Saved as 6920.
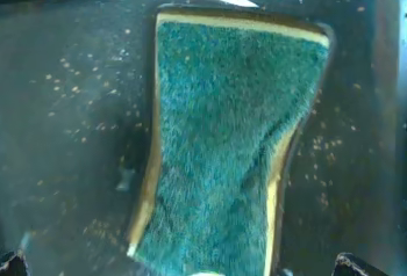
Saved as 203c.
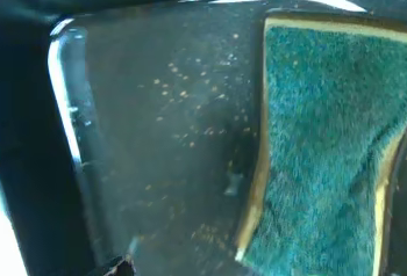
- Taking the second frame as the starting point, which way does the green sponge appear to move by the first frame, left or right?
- left
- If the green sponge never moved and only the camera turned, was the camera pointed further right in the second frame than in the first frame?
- no
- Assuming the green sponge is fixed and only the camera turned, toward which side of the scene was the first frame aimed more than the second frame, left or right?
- right
